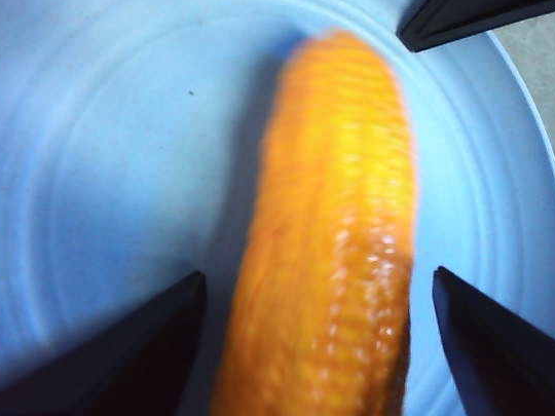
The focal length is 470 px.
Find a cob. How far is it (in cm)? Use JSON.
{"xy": [334, 261], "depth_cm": 10.9}
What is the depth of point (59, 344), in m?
0.119
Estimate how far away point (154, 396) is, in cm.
9.4
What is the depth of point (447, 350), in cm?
11.2
